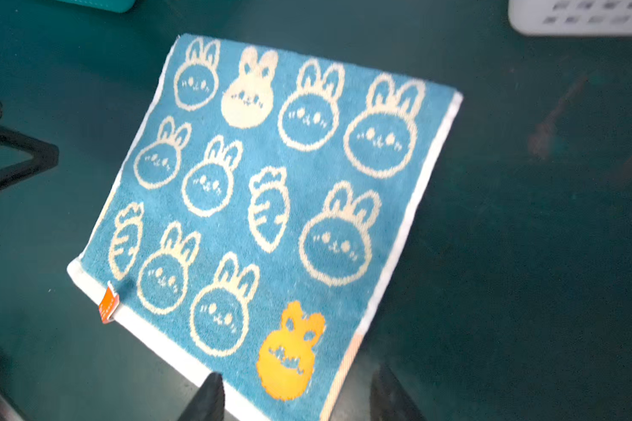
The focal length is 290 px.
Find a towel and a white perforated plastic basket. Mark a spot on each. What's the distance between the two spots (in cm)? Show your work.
Towel: pixel (250, 234), depth ~ 22.2 cm
White perforated plastic basket: pixel (548, 11), depth ~ 17.0 cm
Offset in the image plane ~ 22.3 cm
Depth offset = 22.2 - 17.0 = 5.2 cm
Straight-line distance = sqrt(offset in the image plane**2 + depth offset**2) = sqrt(22.3**2 + 5.2**2) = 22.9 cm
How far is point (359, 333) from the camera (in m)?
0.182
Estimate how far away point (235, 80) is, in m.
0.257
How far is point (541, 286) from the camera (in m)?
0.159
